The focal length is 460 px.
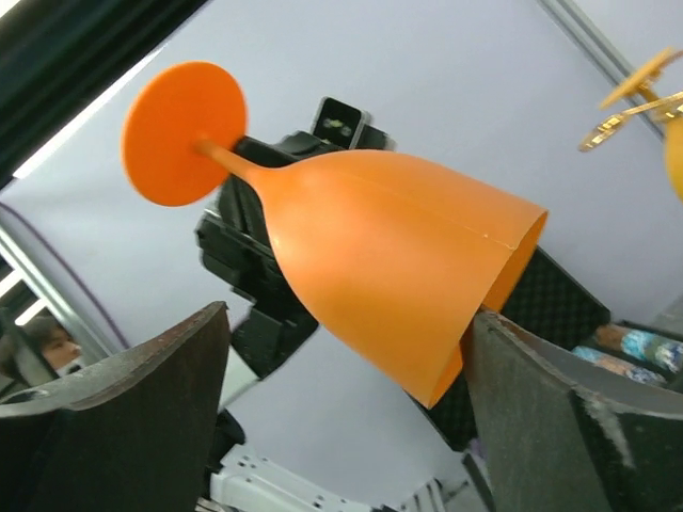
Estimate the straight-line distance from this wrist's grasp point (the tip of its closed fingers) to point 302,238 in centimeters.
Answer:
3.3

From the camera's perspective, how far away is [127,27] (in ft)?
7.522

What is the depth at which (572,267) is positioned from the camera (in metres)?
0.819

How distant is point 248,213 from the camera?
29.7cm

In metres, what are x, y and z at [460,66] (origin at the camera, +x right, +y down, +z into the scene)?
(0.215, -0.341, 0.824)

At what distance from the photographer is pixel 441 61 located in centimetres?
82.5

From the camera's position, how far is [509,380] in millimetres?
101

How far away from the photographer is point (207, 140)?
0.235m

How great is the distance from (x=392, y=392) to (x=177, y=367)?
30.46 inches

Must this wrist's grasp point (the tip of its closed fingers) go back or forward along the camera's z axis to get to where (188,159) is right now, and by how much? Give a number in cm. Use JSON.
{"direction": "forward", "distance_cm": 8.4}

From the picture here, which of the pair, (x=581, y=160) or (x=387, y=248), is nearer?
(x=387, y=248)

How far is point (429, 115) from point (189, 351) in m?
0.793

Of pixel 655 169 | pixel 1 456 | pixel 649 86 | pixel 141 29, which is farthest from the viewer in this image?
pixel 141 29

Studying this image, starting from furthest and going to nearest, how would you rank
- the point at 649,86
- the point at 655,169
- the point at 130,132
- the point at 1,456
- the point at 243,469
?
1. the point at 655,169
2. the point at 243,469
3. the point at 649,86
4. the point at 130,132
5. the point at 1,456

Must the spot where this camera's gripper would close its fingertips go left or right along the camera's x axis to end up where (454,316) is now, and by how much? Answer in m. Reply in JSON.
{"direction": "right", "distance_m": 0.032}

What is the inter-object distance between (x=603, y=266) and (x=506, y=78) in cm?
38.0

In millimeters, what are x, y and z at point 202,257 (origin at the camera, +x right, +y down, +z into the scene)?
(-134, 2, 449)

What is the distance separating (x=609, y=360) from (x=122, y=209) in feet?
2.716

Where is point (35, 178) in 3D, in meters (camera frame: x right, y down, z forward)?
(-0.563, -0.143, 0.854)

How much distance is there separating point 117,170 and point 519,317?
754 mm

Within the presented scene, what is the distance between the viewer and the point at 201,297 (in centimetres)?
84.3

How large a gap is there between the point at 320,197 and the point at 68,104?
2785 mm

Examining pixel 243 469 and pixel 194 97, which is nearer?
pixel 194 97

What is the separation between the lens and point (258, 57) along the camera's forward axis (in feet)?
2.742

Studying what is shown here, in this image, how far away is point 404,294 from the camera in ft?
0.470

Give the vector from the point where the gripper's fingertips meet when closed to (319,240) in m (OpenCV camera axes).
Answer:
(-0.008, -0.023, 0.012)

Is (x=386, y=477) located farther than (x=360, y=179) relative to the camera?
Yes
